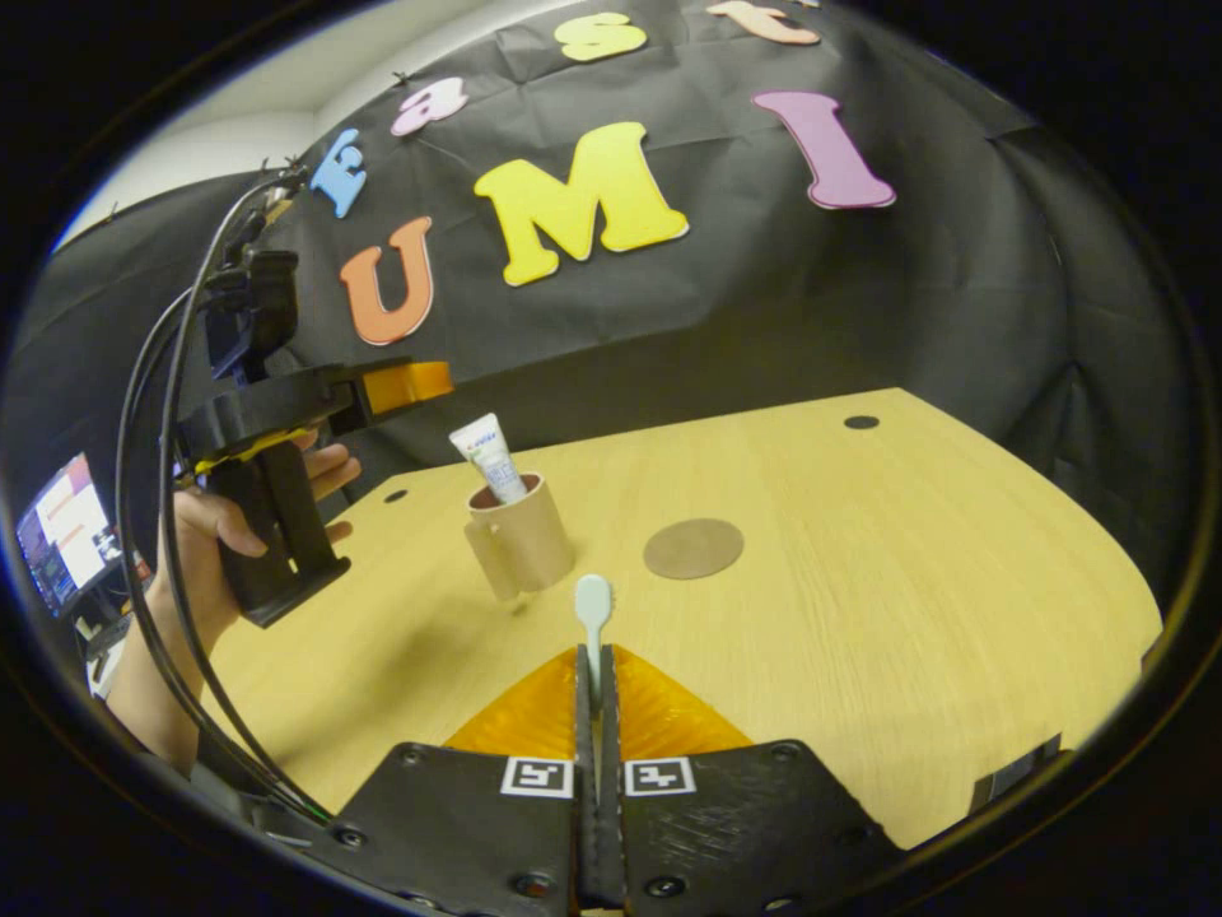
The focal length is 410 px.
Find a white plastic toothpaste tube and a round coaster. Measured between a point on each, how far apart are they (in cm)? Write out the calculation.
White plastic toothpaste tube: pixel (488, 460), depth: about 34.6 cm
Round coaster: pixel (696, 545), depth: about 37.2 cm
Difference in the image plane: about 20.9 cm
Depth difference = 37.2 - 34.6 = 2.6 cm
Distance = sqrt(difference in the image plane^2 + depth difference^2) = sqrt(20.9^2 + 2.6^2) = 21.1 cm
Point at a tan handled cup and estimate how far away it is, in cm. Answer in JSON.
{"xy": [516, 533], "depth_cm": 34.4}
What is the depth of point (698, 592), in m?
0.311
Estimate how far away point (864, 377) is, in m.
0.589
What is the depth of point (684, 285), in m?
0.608
